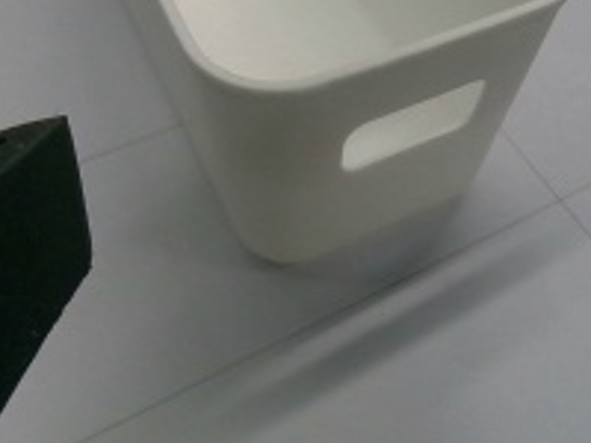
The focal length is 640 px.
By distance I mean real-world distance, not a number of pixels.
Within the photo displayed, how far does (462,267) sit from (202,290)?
8.5cm

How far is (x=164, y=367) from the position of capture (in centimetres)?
19.8

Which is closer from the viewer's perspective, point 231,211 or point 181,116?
point 231,211

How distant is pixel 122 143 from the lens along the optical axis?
241 millimetres

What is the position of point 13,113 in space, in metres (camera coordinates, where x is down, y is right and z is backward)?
(-0.041, -0.106, -0.249)

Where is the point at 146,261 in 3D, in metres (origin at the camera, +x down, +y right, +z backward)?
(0.013, -0.048, -0.216)

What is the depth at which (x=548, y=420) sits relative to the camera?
0.18 meters

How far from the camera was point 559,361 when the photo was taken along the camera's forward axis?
7.60 inches

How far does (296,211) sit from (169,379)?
66 millimetres

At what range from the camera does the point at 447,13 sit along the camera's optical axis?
20.6 cm

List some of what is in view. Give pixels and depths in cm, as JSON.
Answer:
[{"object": "white bin", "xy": [338, 7], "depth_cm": 27.1}]

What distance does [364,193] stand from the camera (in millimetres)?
181

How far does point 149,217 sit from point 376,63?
0.393ft

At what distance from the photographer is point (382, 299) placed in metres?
0.21

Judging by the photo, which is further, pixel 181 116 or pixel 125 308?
pixel 181 116

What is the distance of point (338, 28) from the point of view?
0.27m

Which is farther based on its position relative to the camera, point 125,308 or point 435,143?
point 125,308

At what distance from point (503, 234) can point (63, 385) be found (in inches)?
5.80
